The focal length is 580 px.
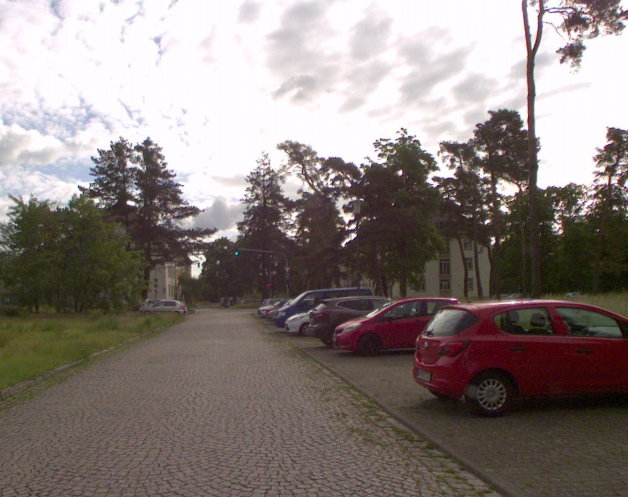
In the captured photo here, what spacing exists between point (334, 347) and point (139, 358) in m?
6.17

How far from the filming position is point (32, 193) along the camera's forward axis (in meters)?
45.6

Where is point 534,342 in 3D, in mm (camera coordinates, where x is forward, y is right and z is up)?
(7785, 2813, -1231)

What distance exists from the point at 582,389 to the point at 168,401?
566cm

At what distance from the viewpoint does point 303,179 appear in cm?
6637

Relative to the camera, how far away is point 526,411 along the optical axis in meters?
7.87

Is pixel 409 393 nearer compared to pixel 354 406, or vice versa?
pixel 354 406

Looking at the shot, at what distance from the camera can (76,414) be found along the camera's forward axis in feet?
24.1

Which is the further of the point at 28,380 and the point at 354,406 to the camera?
the point at 28,380

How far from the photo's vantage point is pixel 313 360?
47.9 feet

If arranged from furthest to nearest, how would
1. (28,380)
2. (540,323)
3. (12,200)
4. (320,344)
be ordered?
1. (12,200)
2. (320,344)
3. (28,380)
4. (540,323)

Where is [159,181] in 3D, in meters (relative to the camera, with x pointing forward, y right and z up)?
(66.29, -18.35, 7.68)

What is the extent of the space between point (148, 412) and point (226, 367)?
5058 millimetres

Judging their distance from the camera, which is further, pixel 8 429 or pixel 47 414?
pixel 47 414

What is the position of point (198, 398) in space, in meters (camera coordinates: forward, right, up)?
(8.35, -1.77, -2.23)

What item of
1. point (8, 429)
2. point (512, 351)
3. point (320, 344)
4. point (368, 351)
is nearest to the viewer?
point (8, 429)

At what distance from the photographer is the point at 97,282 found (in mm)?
45168

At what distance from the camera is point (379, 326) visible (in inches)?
600

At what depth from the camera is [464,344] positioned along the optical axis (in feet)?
25.4

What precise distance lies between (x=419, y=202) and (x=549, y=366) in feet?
183

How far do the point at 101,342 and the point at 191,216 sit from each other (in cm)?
5328

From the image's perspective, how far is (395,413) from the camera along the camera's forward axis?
308 inches

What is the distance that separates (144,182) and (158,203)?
16.5 ft
